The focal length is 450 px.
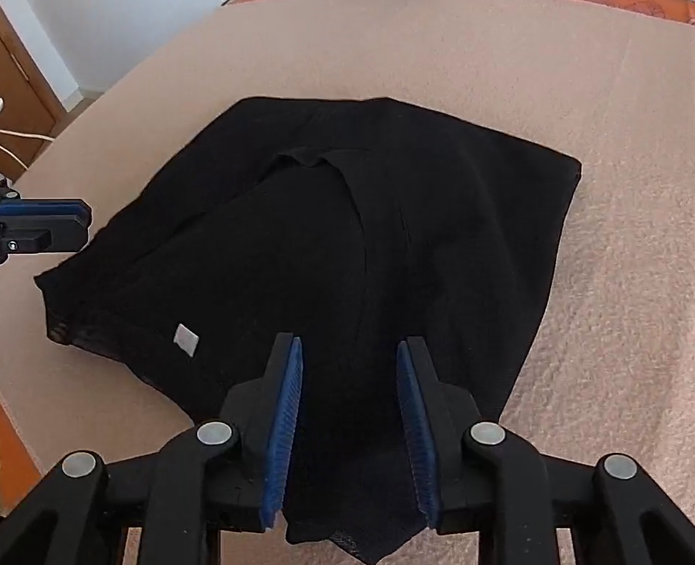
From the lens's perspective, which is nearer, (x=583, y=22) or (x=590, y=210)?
(x=590, y=210)

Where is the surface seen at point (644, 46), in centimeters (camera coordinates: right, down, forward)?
(23.3, -17.5, 25.5)

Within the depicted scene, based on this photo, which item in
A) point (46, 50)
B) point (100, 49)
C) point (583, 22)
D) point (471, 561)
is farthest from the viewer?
point (46, 50)

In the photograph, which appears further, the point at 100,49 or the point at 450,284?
the point at 100,49

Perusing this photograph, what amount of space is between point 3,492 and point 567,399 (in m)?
0.295

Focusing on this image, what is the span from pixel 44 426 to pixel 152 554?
21.4 cm

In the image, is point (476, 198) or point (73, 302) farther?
point (73, 302)

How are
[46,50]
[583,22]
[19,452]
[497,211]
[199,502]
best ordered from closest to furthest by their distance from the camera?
[199,502], [497,211], [19,452], [583,22], [46,50]

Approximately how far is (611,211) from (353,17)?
319 mm

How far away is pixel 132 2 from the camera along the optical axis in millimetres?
804

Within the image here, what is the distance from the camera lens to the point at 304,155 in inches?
8.15

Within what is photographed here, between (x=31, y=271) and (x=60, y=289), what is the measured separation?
0.364 ft

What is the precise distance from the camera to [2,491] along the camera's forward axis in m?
0.185

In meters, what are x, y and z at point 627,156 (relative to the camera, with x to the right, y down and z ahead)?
(0.154, -0.065, 0.204)

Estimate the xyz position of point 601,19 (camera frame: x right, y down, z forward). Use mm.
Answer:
(218, -215, 287)

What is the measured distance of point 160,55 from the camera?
49.2cm

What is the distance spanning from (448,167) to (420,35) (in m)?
0.209

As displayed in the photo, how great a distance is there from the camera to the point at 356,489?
0.136 metres

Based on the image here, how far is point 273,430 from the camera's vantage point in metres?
0.082

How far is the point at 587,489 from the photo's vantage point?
0.222 ft

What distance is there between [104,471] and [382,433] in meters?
0.095

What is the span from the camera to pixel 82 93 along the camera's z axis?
143.3 centimetres

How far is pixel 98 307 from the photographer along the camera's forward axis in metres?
0.207
